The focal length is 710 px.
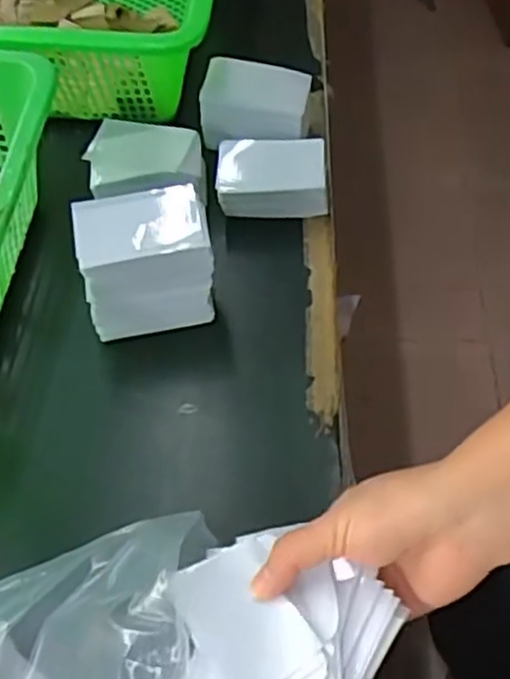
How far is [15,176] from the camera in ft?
1.592

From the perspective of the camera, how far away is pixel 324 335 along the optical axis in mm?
563

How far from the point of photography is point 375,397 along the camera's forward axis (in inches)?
57.55

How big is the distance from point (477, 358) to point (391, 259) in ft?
0.866

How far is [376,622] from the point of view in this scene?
1.192 feet

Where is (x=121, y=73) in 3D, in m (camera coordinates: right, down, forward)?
(-0.115, -0.230, 0.618)

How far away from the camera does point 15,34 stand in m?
0.552

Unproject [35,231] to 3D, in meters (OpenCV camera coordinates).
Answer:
(-0.192, -0.095, 0.628)

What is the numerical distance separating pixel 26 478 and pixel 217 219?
264 millimetres

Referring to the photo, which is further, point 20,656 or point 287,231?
point 287,231

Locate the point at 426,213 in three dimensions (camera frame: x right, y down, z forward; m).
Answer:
(0.360, -0.265, 1.493)

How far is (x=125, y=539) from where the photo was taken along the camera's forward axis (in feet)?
1.356

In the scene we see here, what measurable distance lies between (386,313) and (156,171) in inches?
36.31

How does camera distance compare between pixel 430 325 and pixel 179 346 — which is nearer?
pixel 179 346

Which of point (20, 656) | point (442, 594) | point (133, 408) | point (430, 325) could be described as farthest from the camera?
point (430, 325)

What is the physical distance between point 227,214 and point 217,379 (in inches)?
6.02

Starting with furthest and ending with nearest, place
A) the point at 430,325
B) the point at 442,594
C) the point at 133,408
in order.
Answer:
the point at 430,325 → the point at 133,408 → the point at 442,594

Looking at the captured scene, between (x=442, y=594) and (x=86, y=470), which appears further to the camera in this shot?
(x=86, y=470)

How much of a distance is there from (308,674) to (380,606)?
0.171 ft

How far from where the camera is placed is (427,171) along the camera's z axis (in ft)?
4.924

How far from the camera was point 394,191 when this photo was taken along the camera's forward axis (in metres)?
1.476

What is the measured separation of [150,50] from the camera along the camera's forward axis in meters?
0.558

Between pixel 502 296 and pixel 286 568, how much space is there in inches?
47.61
